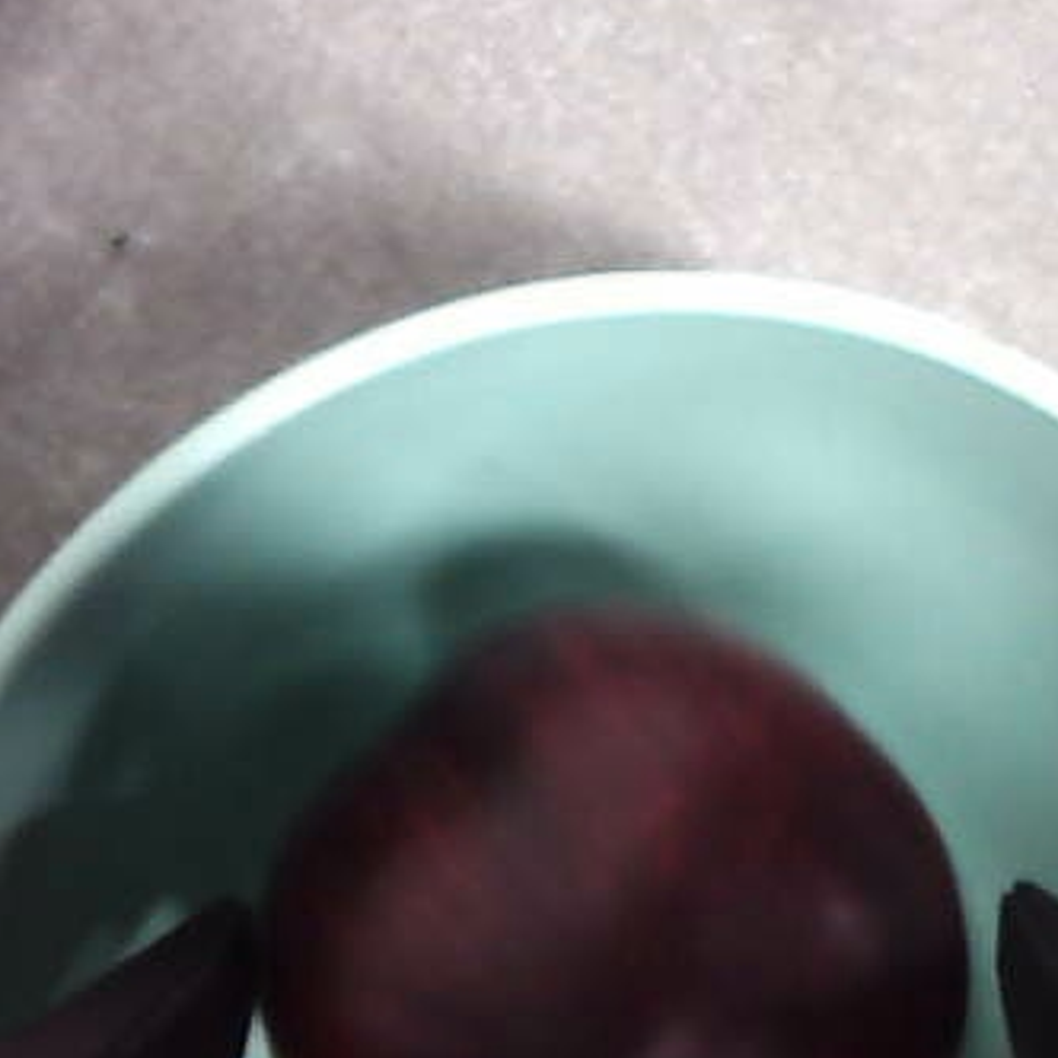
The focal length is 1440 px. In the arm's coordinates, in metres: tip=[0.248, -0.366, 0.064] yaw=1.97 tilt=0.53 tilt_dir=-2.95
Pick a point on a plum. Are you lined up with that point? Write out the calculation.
Plum: pixel (629, 983)
Going straight down, the gripper lands at: (644, 933)
Gap right in the image ~ -0.005 m
Gap up in the image ~ -0.001 m
Image right, in the arm's axes = (cos(yaw), sin(yaw)) = (cos(1.97), sin(1.97)) = (-0.389, 0.921)
Image up, in the arm's axes = (-sin(yaw), cos(yaw)) = (-0.921, -0.389)
Move = gap right * image right + gap up * image up = -0.005 * (-0.389, 0.921) + (-0.001) * (-0.921, -0.389) = (0.003, -0.004) m
Goal = tip + move = (0.248, -0.366) + (0.003, -0.004) = (0.251, -0.370) m
Length of the move = sqrt(0.003**2 + (-0.004)**2) = 0.005 m
Lined up (within 0.02 m)? 0.005 < 0.02, so yes
